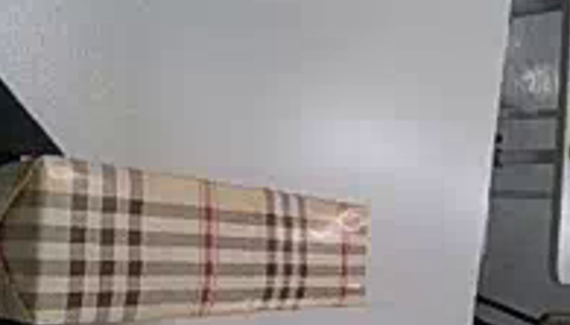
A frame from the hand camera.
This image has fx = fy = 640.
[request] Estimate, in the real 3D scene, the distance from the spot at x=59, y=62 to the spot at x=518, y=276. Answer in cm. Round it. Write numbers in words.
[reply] Two hundred eighty-two centimetres
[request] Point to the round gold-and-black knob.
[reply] Not visible
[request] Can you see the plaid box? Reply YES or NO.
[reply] YES
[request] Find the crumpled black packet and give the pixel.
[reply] Can't see any crumpled black packet
